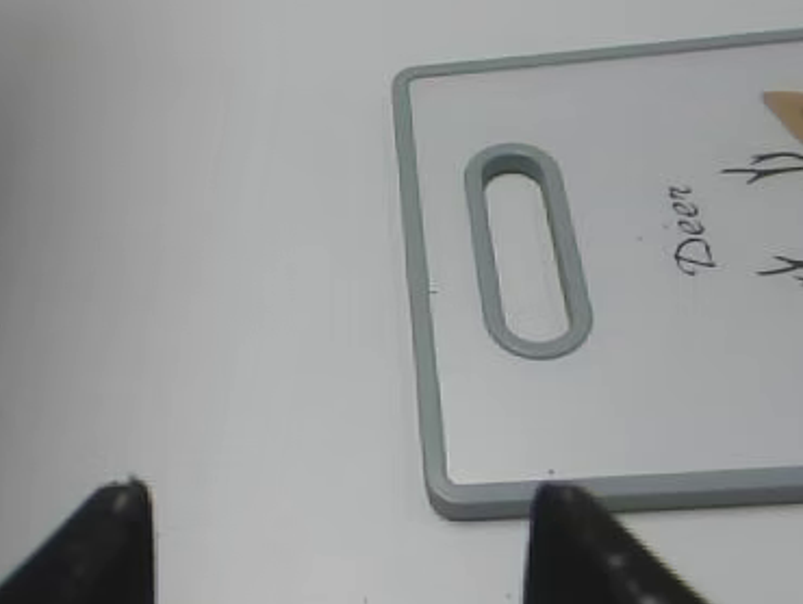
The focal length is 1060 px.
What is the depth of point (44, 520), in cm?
37.0
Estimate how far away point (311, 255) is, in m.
0.434
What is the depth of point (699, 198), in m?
0.427
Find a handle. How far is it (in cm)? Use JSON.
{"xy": [513, 159], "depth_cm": 45.1}
